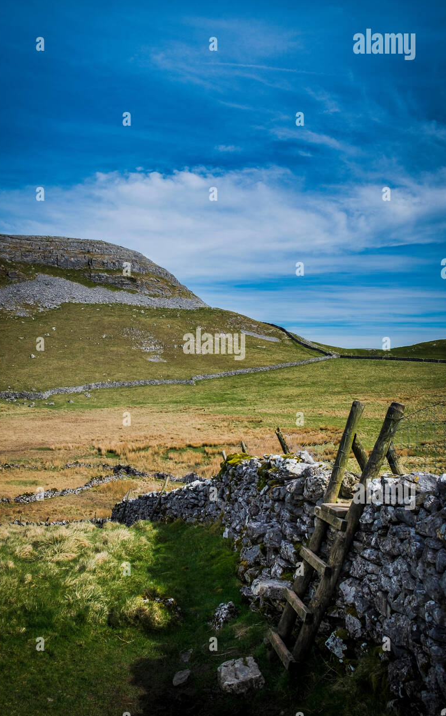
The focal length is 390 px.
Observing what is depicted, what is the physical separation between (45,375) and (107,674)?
78.1 meters

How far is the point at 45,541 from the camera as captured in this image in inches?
539

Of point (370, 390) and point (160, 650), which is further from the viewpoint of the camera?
point (370, 390)

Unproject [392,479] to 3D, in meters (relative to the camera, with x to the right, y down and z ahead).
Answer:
(2.91, 2.13, 6.62)

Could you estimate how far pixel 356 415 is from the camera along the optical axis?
815cm

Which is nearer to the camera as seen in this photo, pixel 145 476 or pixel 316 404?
pixel 145 476

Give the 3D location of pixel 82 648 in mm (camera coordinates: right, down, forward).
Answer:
(-3116, 6483, 8229)

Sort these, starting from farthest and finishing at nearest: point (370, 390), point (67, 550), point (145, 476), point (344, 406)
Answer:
point (370, 390), point (344, 406), point (145, 476), point (67, 550)

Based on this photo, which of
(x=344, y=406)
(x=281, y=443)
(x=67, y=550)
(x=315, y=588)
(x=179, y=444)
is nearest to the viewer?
(x=315, y=588)

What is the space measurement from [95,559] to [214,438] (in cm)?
2624

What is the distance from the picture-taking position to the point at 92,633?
28.4 feet

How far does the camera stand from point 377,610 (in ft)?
20.4

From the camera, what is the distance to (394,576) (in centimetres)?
592

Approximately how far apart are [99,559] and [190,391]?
63.0 metres

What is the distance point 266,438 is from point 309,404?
856 inches

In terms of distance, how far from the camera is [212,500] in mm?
16243

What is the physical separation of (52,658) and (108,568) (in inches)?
158

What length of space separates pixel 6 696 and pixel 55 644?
150cm

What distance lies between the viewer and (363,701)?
5.58m

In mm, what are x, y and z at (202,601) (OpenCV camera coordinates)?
(-564, 6805, 10412)

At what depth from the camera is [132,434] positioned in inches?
1663

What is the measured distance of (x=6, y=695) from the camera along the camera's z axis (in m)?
6.69

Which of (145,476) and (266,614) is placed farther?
(145,476)
